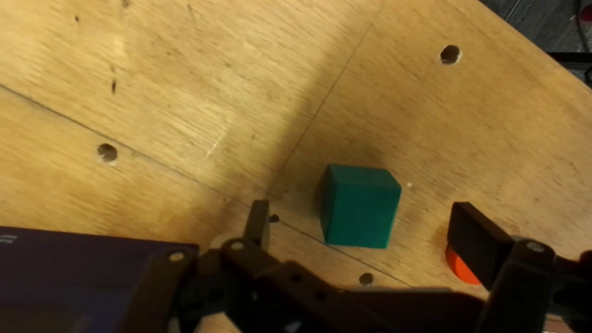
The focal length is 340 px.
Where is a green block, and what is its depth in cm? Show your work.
Location: (363, 208)
Edge pixels: (356, 246), (363, 167)
Size in pixels = √((363 - 356)² + (246 - 167)²) = 79 px
Actual size ≈ 3.9 cm
Distance from the camera = focal length × actual size / size in pixels = 340 × 3.9 / 79 = 16.8 cm
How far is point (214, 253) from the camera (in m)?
0.119
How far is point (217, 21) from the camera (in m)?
0.150
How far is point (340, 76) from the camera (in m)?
0.161
